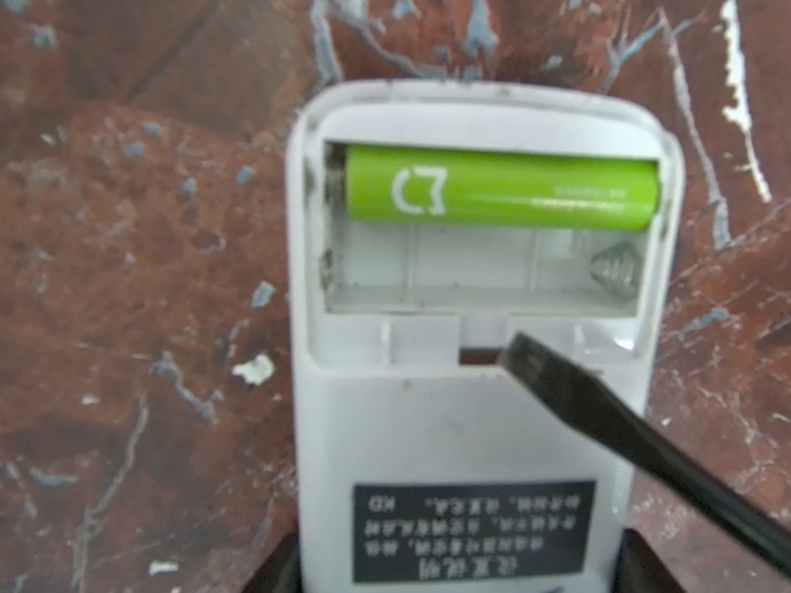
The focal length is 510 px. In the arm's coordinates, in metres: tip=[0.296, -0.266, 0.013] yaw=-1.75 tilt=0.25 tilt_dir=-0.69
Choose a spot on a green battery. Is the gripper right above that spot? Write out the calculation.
Green battery: pixel (433, 186)
Spot straight below the gripper: (459, 566)
Gap right in the picture ≈ -0.005 m
Gap up in the picture ≈ 0.066 m
Picture right, in the arm's axes = (cos(yaw), sin(yaw)) = (cos(-1.75), sin(-1.75)) = (-0.178, -0.984)
Picture up, in the arm's axes = (-sin(yaw), cos(yaw)) = (0.984, -0.178)
Move = gap right × picture right + gap up × picture up = -0.005 × (-0.178, -0.984) + 0.066 × (0.984, -0.178) = (0.066, -0.007) m
New position = tip + move = (0.296, -0.266) + (0.066, -0.007) = (0.362, -0.273) m
Length of the move = √(0.066² + (-0.007)²) = 0.066 m
Lined up (within 0.02 m)? 0.066 ≥ 0.02, so no
